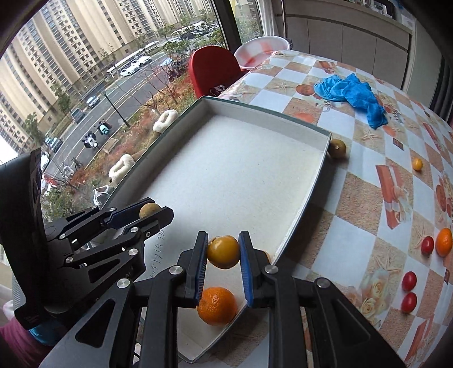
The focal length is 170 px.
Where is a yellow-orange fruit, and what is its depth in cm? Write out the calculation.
Position in the image: (223, 252)
Opposite edges: (223, 235), (223, 269)
Size in pixels = 269 - 235 = 34 px
True size ≈ 2.2 cm
Distance from the camera = focal length · true size / size in pixels = 170 · 2.2 / 34 = 11.0 cm
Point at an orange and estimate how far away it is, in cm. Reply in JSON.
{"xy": [217, 306], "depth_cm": 12.1}
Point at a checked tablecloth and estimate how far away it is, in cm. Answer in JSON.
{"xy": [368, 198], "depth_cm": 15.6}
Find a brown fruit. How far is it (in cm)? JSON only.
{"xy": [337, 149], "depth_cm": 17.6}
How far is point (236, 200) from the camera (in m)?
0.195
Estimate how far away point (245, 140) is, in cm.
23.6
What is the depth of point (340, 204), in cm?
16.5
